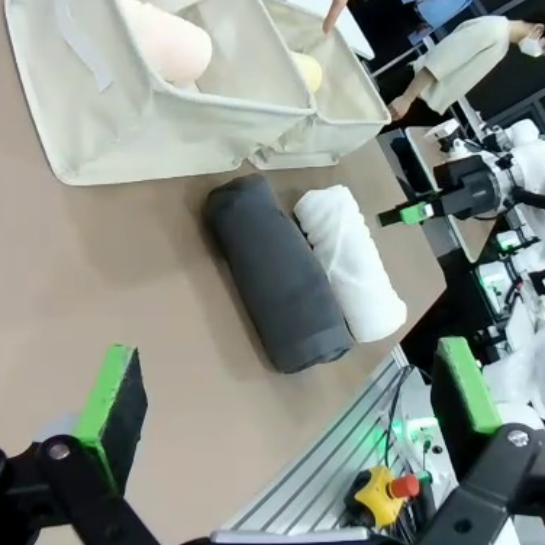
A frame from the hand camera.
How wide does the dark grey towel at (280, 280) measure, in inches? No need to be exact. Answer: 3 in
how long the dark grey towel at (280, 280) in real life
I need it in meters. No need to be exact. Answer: 0.20 m
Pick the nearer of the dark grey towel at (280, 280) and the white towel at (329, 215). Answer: the dark grey towel
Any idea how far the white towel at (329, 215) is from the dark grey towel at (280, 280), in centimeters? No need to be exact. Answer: 18 cm
